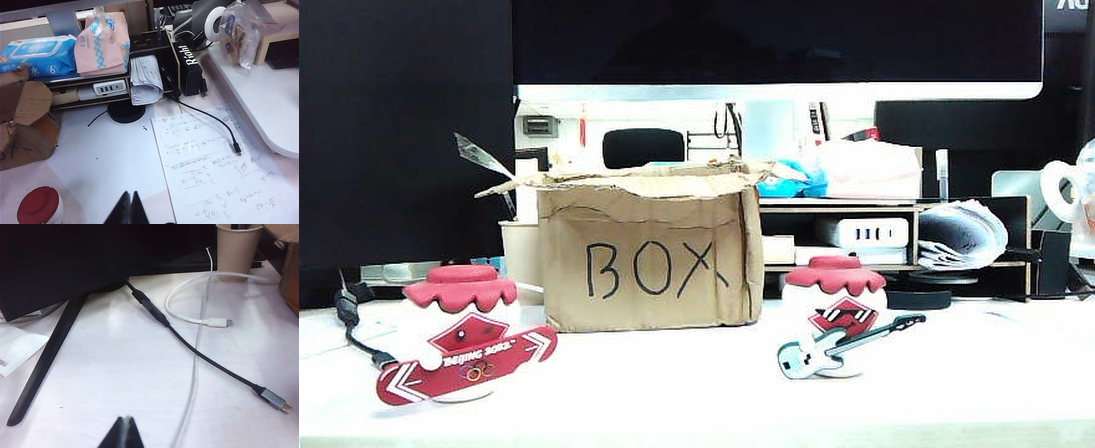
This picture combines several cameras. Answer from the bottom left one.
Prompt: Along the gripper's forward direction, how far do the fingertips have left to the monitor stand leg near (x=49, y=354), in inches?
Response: 7 in from the fingertips.

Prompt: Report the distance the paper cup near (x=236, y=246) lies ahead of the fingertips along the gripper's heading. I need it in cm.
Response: Estimated 34 cm.

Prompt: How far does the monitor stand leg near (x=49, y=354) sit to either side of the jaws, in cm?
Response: Maybe 12 cm to the left.

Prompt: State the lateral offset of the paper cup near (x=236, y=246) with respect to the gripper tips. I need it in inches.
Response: Something like 6 in to the right.

